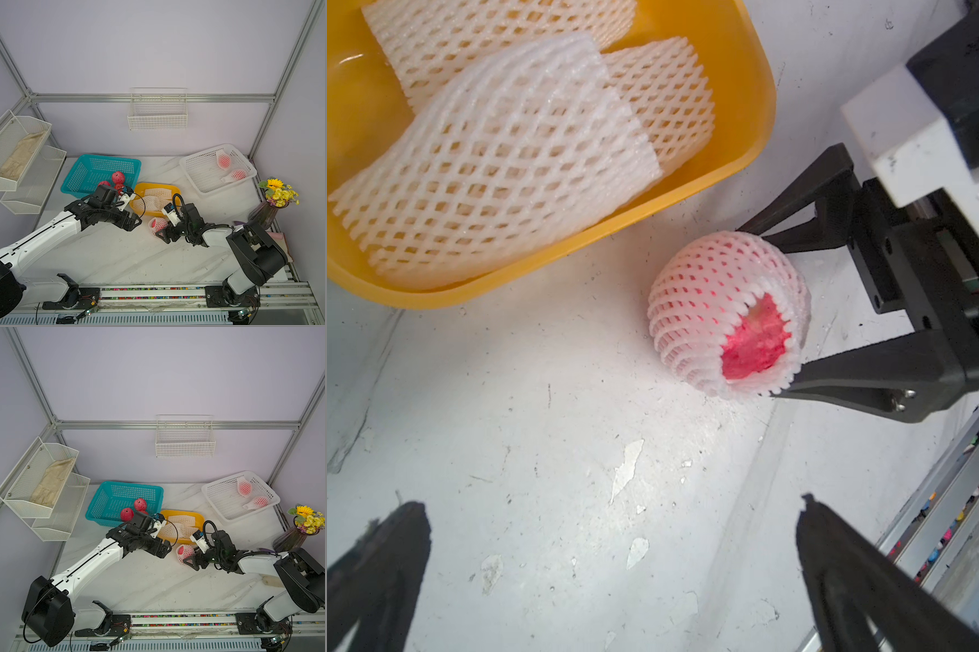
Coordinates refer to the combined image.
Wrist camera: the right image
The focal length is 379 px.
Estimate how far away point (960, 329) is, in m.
0.149
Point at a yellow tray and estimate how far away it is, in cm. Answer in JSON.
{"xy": [731, 94], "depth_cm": 23.2}
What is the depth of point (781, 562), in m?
0.258
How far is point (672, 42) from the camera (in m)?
0.215
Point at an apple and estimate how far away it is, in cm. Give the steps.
Location: (755, 347)
Edge pixels: (727, 380), (781, 313)
Span in pixels = sqrt((781 - 727)**2 + (380 - 313)**2) = 86 px
Actual span ~ 4.1 cm
Depth = focal length * actual span / span in pixels = 379 * 4.1 / 86 = 18.1 cm
